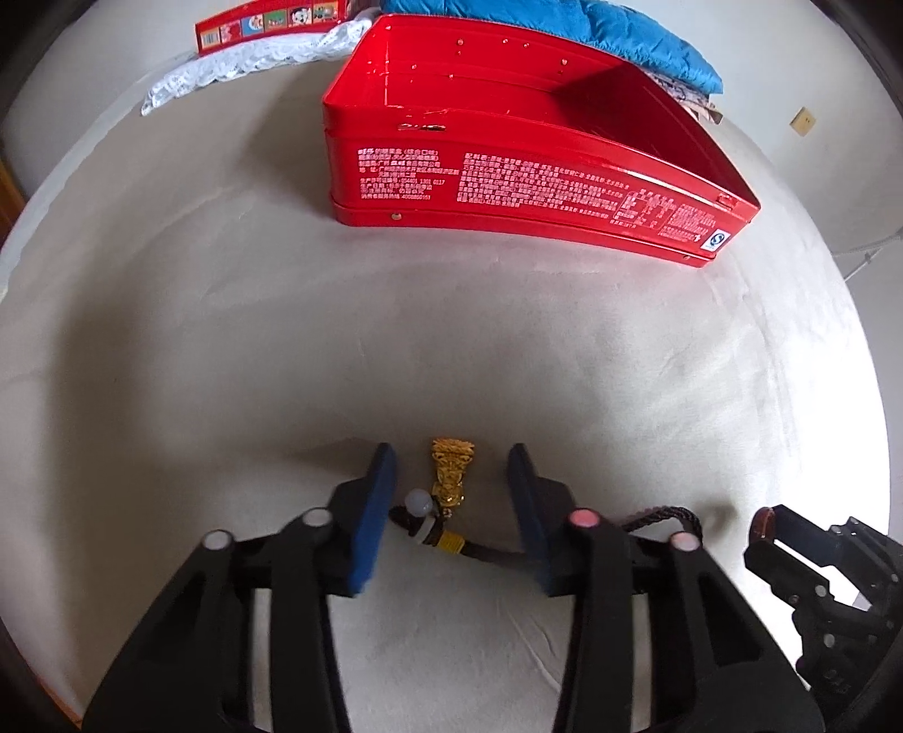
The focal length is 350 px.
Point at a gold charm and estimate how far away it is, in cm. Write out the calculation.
Position in the image: (452, 454)
Edges: (442, 513), (454, 439)
Apparent span = sqrt((454 - 442)^2 + (513 - 439)^2) = 75 px
Actual span: about 2.7 cm
Distance from the camera = focal length * actual span / apparent span = 350 * 2.7 / 75 = 12.6 cm
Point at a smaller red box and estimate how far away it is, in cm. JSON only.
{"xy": [456, 123], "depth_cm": 10.7}
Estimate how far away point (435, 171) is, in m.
0.130
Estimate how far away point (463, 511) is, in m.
0.119
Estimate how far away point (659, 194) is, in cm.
13.5
